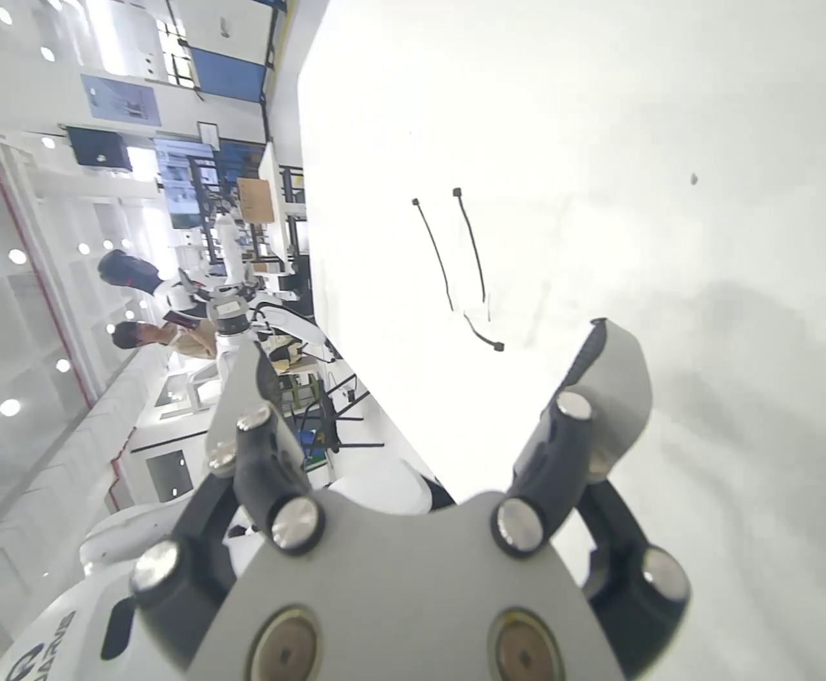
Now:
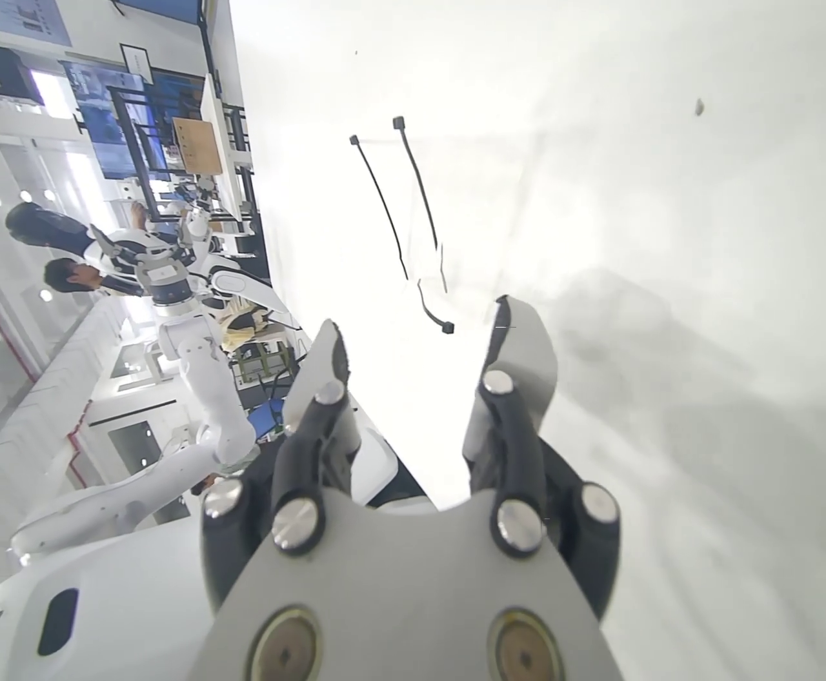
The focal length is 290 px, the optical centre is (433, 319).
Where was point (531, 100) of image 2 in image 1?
[561, 178]
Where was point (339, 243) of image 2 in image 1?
[388, 281]
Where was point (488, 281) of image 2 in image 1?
[529, 311]
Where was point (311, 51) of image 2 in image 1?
[376, 135]
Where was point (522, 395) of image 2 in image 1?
moved
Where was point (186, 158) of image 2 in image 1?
[245, 210]
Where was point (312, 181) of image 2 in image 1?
[366, 230]
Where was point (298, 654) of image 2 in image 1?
on the gripper
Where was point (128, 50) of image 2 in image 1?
[203, 126]
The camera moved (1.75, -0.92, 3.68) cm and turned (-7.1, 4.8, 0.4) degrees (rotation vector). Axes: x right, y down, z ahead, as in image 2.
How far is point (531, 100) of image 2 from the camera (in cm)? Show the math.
In image 1: (561, 178)
Lens distortion: small
Without the rotation = (561, 178) rotated by (7.1, -4.8, -0.4) degrees = (540, 135)
Parallax in y = 135 - 100 = 35 px
Pixels from centre = 135 - 319 = -184 px
Depth = (focal length × move down - pixels from centre × move ahead) / parallax = (290 × (-0.92) - (-184) × 3.68) / 35 = (-266.8 - (-677.12)) / 35 = 410.32 / 35 = 11.7 cm
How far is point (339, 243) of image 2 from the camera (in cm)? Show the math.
In image 1: (388, 281)
Lens distortion: small
Without the rotation = (388, 281) rotated by (7.1, -4.8, -0.4) degrees = (361, 243)
Parallax in x = 361 - 339 = 22 px
Pixels from centre = 361 - 433 = -72 px
Depth = (focal length × move right - pixels from centre × move ahead) / parallax = (290 × 1.75 - (-72) × 3.68) / 22 = (507.5 - (-264.96)) / 22 = 772.46 / 22 = 35.1 cm
